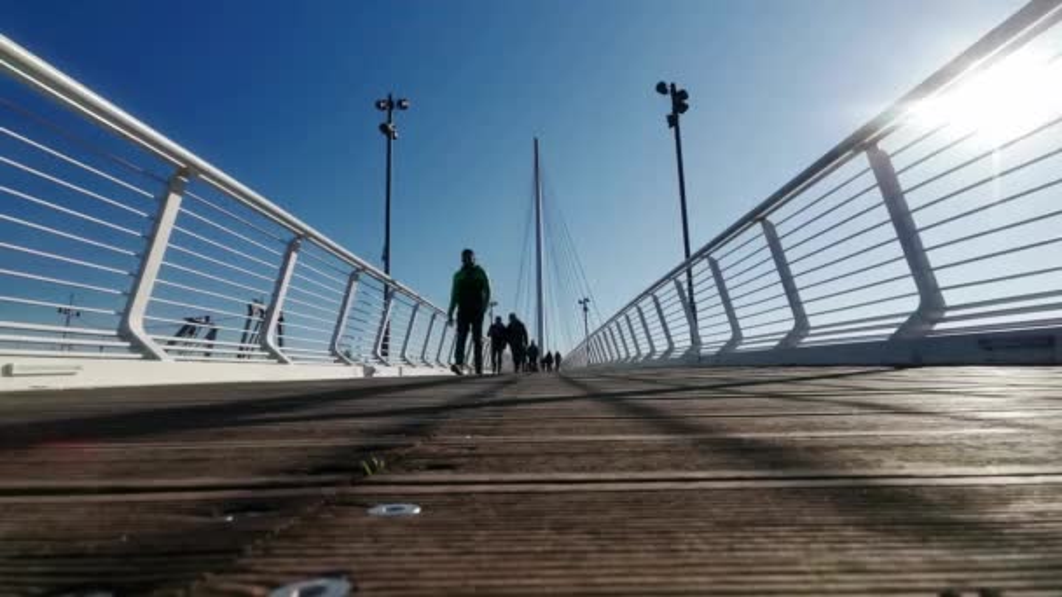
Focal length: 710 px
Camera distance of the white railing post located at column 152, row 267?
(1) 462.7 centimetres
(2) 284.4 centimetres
1
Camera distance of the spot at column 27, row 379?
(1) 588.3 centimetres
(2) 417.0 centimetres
2
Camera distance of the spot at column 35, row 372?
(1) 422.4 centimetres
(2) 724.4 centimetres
1
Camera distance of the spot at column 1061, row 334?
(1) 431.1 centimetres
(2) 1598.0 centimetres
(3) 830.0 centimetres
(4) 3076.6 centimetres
1
